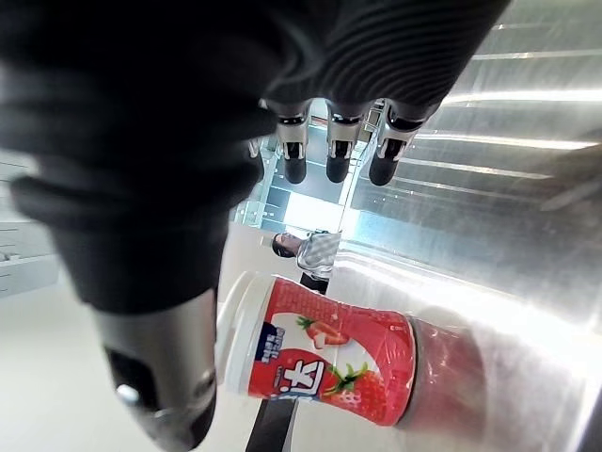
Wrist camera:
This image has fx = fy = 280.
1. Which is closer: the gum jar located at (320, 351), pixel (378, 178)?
the gum jar located at (320, 351)
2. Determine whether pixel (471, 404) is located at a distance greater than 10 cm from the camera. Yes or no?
yes
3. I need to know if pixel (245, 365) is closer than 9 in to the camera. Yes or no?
yes
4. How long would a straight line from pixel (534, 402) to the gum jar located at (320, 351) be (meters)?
0.096 m
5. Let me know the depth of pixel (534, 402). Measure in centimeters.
11.9 cm
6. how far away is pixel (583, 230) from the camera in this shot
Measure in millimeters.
121 mm
